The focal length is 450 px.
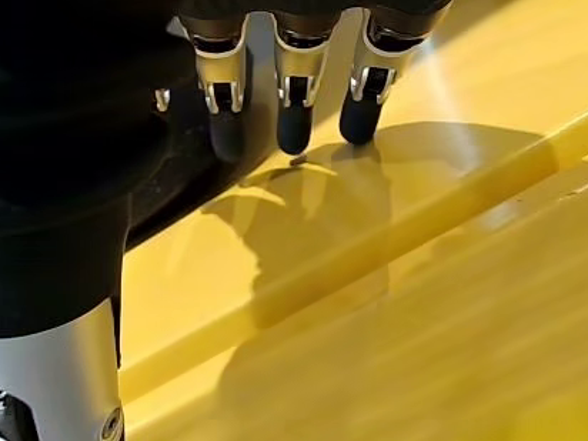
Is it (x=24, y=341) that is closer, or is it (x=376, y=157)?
(x=24, y=341)

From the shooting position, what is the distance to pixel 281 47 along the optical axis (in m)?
0.143

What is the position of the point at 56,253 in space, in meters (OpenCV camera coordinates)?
(-0.033, 0.005, 0.061)

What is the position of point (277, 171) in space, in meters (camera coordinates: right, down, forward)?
(-0.007, -0.020, 0.183)

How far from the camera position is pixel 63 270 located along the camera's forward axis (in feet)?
0.207

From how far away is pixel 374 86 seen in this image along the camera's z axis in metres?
0.145

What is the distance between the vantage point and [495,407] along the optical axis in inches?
4.82

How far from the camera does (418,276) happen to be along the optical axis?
11.0 cm

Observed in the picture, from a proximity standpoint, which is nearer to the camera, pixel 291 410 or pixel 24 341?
pixel 24 341

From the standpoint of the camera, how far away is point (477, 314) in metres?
0.113

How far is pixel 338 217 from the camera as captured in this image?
0.136 metres

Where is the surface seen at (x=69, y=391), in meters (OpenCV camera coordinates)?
(-0.039, 0.030, 0.075)

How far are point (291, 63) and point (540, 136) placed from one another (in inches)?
2.91

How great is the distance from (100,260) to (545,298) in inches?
4.01

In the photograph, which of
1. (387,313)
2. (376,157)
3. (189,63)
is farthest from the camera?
(376,157)

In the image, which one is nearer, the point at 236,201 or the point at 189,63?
the point at 189,63

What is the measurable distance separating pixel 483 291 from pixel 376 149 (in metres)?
0.067

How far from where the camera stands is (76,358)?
0.239 ft

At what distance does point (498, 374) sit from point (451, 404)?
0.014 metres

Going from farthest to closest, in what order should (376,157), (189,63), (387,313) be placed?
1. (376,157)
2. (387,313)
3. (189,63)

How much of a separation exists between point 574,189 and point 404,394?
2.52 inches

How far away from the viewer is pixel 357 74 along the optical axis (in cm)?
14.7

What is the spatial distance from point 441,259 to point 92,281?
0.257 ft
